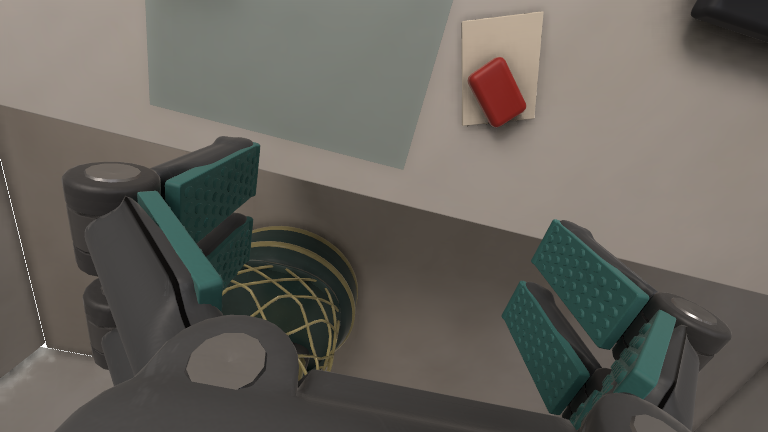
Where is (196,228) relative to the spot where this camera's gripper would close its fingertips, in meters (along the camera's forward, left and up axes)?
(-0.045, 0.054, 0.006)

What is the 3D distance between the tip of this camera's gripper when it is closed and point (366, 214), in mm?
1046

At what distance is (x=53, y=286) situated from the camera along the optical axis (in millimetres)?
1334

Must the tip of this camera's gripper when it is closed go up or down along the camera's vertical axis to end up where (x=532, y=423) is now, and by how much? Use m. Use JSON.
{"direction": "down", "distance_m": 0.019}

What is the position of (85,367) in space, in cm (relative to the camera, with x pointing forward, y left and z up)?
(144.6, 135.5, -68.8)

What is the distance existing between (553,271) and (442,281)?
1211mm

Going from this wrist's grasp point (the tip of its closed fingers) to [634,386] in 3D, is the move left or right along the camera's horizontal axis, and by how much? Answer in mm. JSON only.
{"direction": "right", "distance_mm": 39}

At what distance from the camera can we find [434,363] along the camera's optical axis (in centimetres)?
147.9

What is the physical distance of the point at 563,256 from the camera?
0.370 feet

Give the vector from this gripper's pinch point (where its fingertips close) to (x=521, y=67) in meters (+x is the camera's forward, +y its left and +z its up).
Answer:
(0.164, -0.122, 0.146)

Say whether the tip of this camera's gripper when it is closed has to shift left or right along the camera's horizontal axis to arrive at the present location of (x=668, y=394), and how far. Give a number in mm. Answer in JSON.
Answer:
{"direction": "right", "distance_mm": 44}

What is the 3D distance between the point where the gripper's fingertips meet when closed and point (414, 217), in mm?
1051

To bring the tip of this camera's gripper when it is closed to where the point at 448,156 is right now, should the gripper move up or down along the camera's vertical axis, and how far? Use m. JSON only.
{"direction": "up", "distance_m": 0.071}

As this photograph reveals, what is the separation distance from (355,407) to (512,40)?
1.073 feet

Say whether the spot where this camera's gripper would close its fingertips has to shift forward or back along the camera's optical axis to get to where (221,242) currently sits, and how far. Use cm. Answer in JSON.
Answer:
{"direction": "back", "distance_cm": 2.3}

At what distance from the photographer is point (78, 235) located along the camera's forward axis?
6.5 centimetres

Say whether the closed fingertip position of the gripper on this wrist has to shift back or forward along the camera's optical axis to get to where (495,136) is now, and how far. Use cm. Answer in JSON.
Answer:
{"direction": "forward", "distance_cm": 19.4}

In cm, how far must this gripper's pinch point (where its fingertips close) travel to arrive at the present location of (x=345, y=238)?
110.0

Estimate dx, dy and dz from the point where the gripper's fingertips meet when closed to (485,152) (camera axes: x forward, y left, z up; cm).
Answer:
(20.1, -10.1, 7.5)

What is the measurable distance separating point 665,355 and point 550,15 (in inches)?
12.26
